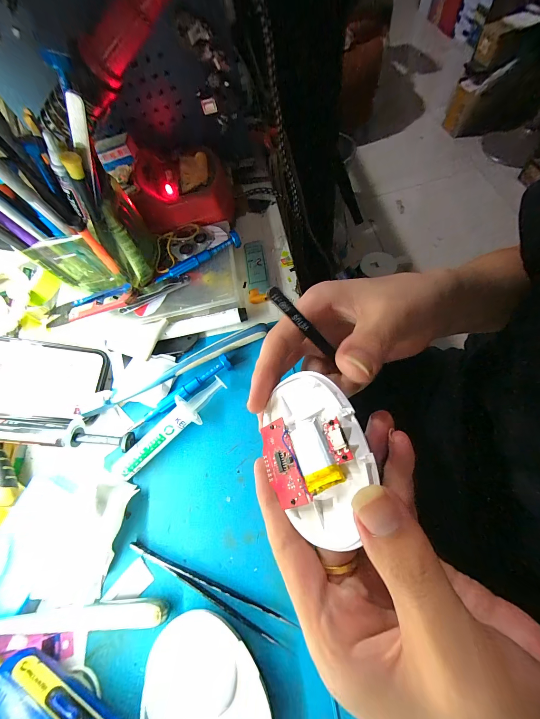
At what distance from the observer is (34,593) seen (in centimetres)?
19.4

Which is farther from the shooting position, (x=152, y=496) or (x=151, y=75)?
(x=151, y=75)

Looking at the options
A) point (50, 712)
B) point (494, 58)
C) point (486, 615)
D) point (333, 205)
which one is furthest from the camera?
point (494, 58)

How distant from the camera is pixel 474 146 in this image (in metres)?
1.664

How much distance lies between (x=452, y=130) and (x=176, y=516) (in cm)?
240.5

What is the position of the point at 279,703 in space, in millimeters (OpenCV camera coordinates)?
(6, 202, 159)

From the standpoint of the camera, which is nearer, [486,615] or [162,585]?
[486,615]

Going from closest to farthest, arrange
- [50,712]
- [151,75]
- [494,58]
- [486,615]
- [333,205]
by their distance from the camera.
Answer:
1. [486,615]
2. [50,712]
3. [151,75]
4. [333,205]
5. [494,58]

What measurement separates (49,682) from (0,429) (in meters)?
0.175

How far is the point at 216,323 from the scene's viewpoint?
26.7 centimetres

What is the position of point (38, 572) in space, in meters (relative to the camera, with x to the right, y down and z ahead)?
(-0.174, 0.161, 0.202)

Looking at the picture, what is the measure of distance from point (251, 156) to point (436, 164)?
206.9 cm

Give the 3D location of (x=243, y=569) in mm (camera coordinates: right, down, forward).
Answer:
(-19, 150, 192)

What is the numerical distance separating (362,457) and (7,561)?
0.927 ft

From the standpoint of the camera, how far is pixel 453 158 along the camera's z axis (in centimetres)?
171.2

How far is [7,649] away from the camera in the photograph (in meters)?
0.188

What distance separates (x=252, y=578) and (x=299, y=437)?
129mm

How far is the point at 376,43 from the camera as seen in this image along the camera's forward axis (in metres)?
1.599

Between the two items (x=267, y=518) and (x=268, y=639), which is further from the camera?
(x=268, y=639)

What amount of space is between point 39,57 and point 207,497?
1.330 ft

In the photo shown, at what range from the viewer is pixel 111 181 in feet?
0.754

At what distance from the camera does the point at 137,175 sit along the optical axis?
279mm

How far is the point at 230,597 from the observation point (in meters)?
0.184
